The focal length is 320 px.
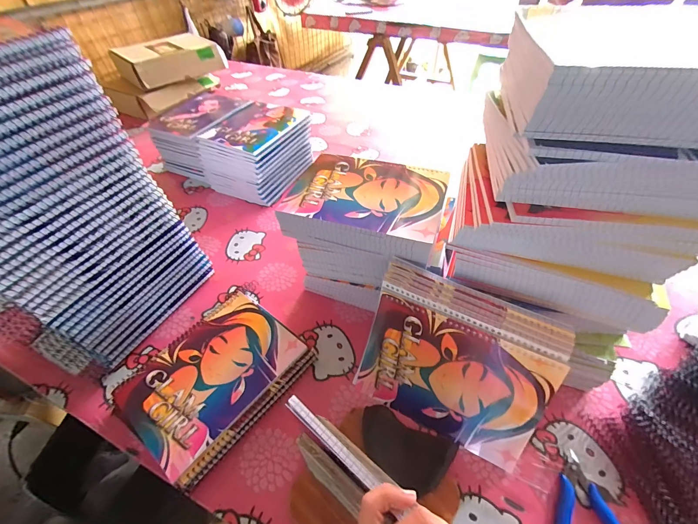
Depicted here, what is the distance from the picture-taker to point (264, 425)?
0.395 m

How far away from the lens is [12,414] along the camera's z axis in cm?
80.3

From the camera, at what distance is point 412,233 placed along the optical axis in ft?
1.212

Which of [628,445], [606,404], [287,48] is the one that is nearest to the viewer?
[628,445]

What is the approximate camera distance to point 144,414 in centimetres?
37.7

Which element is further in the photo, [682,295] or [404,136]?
[404,136]

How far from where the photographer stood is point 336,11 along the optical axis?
77.11 inches

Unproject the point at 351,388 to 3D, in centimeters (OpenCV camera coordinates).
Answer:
(0.3, 16.6, 42.0)

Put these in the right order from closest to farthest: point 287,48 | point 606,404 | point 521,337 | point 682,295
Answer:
point 521,337 → point 606,404 → point 682,295 → point 287,48

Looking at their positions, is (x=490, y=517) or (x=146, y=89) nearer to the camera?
(x=490, y=517)

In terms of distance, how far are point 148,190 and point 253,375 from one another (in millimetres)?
273

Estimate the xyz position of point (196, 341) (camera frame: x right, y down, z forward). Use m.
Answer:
(-0.209, 0.109, 0.437)

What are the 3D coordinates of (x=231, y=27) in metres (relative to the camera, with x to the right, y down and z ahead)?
(-0.608, -1.217, 1.660)

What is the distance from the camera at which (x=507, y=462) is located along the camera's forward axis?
354 mm

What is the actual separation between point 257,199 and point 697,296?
2.572ft

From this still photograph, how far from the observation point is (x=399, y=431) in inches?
14.30

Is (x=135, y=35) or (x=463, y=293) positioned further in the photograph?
(x=135, y=35)

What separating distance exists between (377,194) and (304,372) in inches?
10.16

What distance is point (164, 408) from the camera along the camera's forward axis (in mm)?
381

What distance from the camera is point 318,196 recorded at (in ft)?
1.376

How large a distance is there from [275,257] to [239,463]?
0.322 metres

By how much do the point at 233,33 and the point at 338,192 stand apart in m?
1.778

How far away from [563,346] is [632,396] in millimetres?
192
